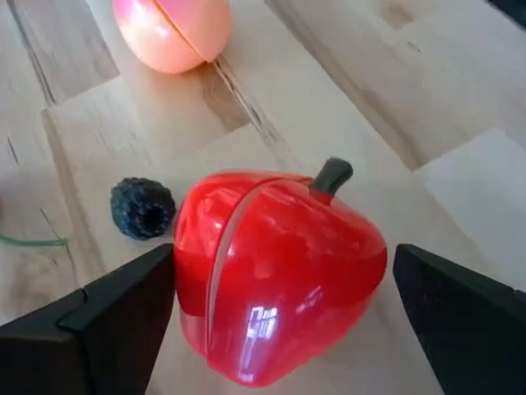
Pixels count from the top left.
Operator: To set a cup down right next to the blackberry, which side of the image should it go on, right or left?
Robot: left
Operator: In the camera's view, would moving the gripper a little to the left bring it sideways nearer to the blackberry?
Robot: yes
